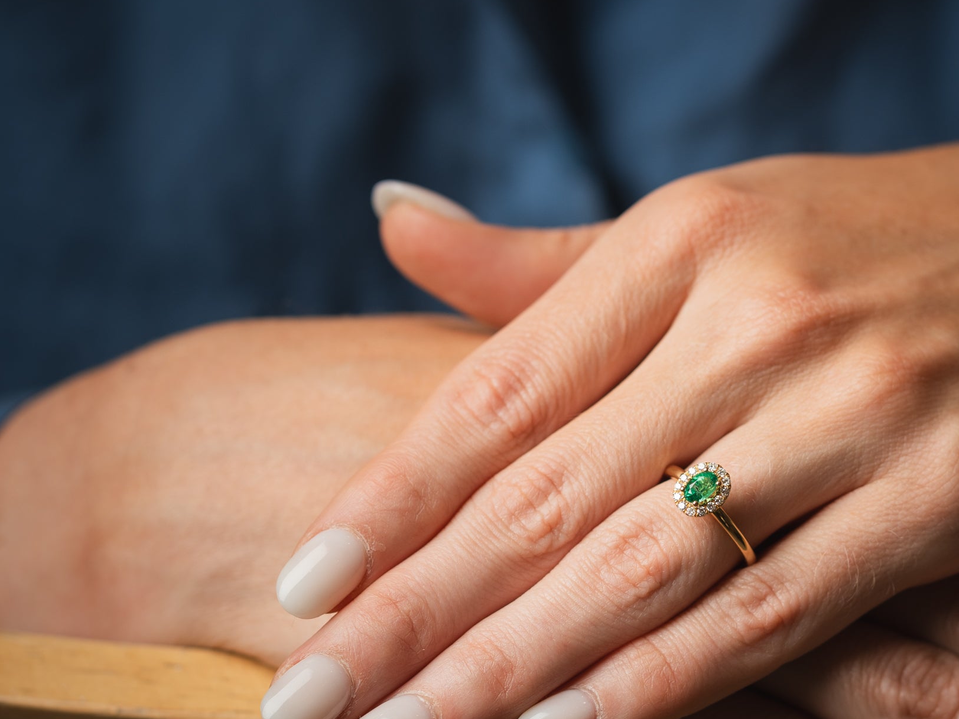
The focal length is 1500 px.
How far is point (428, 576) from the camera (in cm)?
22.2
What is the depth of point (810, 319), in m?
0.240
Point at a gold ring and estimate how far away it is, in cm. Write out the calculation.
Pixel: (708, 499)
Opposite edges: (675, 465), (754, 566)
Size in the image = sqrt((754 - 675)^2 + (566 - 465)^2) = 128 px
True size: about 1.9 cm
Depth = focal length * true size / size in the image = 1500 * 1.9 / 128 = 22.3 cm
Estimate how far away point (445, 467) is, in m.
0.232
